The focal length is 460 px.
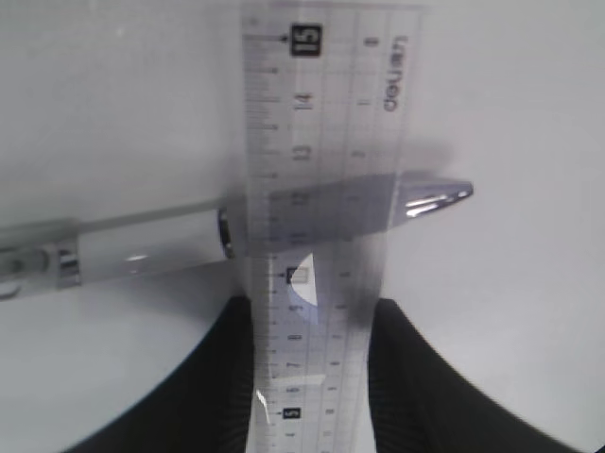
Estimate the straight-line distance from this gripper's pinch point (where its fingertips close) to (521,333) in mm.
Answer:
61

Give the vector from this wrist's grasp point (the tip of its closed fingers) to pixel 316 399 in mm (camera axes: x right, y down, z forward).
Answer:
(1, 17, 0)

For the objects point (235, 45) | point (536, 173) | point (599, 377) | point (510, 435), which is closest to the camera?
point (510, 435)

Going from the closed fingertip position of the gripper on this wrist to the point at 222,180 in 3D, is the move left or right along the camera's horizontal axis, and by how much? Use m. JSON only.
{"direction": "left", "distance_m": 0.020}

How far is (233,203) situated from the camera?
4.01 inches

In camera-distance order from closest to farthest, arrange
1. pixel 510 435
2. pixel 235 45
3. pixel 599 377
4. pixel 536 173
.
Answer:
pixel 510 435 < pixel 235 45 < pixel 536 173 < pixel 599 377

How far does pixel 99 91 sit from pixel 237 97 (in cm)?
2.6

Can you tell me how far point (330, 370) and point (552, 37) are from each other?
0.089 m

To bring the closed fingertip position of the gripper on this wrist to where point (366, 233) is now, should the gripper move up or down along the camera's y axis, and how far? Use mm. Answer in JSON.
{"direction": "up", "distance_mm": 27}

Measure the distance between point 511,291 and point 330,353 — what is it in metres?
0.052

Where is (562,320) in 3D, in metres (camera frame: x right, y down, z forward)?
(0.073, 0.031, 0.132)

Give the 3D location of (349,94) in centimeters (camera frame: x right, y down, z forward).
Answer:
(0.8, -2.0, 8.0)

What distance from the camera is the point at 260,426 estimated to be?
0.123 m

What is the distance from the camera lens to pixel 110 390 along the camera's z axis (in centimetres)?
12.5

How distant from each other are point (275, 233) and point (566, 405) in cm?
12.2

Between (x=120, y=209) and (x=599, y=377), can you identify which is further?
(x=599, y=377)

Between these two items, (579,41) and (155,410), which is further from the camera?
(579,41)

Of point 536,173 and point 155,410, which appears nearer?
point 155,410

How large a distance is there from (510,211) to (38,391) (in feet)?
0.420

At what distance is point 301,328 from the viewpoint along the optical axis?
10.7 cm

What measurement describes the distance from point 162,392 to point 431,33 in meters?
0.081

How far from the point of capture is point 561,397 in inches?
5.85

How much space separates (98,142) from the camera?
93mm

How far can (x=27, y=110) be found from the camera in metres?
0.089

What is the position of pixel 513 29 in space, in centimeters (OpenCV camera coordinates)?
(4.1, -3.5, 9.2)

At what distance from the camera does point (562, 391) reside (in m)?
0.147

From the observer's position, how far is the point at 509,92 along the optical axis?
0.098 m
